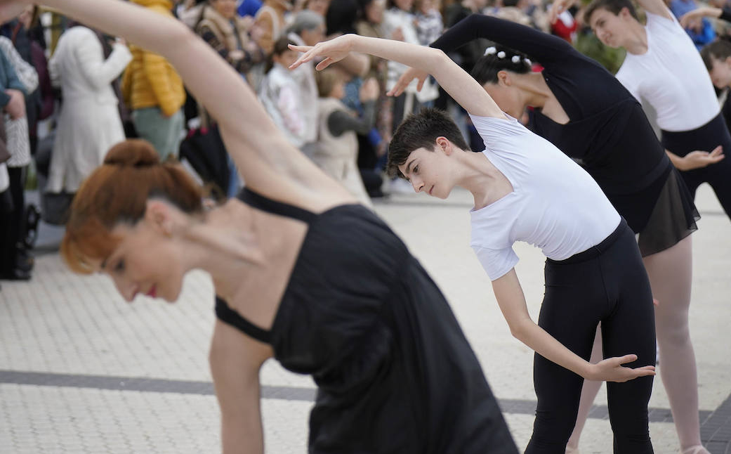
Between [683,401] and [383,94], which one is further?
[383,94]

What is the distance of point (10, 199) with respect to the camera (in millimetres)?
8259

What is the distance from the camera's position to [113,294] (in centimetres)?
827

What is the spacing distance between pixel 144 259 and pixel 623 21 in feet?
12.3

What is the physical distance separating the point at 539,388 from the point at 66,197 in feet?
20.1

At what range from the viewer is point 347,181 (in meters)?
8.72

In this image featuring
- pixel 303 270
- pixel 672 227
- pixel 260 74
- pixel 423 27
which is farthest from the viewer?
pixel 423 27

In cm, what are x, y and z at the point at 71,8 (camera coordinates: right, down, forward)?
(-59, -44, 231)

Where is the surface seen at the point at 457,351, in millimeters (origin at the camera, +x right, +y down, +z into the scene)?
(195, 262, 2447)

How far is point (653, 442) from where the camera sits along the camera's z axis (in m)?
5.11

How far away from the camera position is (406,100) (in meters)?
12.0

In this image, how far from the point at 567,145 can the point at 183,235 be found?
2453mm

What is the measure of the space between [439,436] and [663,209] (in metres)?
2.43

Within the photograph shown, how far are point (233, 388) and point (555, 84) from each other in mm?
2324

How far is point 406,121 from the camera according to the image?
339 centimetres

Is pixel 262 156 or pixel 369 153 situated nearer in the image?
pixel 262 156

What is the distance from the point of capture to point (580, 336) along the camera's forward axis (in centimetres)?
368

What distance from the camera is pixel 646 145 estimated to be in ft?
14.8

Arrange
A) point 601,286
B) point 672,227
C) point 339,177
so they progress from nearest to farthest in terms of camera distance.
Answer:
point 601,286, point 672,227, point 339,177

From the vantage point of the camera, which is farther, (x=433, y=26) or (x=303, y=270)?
(x=433, y=26)

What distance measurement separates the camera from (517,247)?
935cm

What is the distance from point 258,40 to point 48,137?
7.41 feet

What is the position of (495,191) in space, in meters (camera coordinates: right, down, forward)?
(0.39, -0.11, 3.48)
